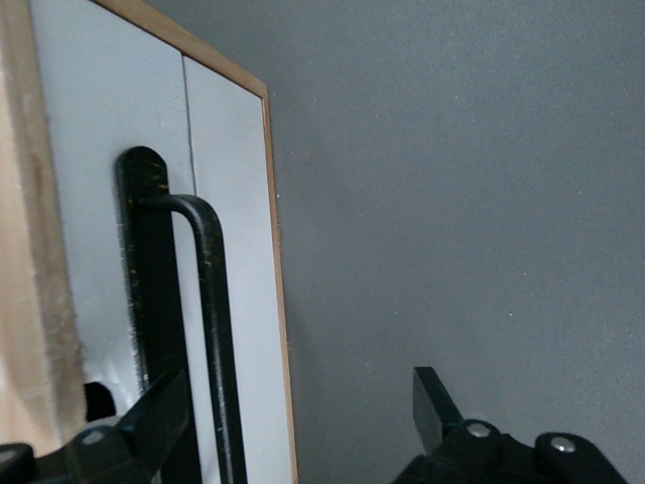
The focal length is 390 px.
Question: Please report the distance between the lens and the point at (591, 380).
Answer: 28.0 centimetres, roughly.

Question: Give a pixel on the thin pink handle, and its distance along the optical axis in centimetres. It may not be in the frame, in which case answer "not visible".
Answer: not visible

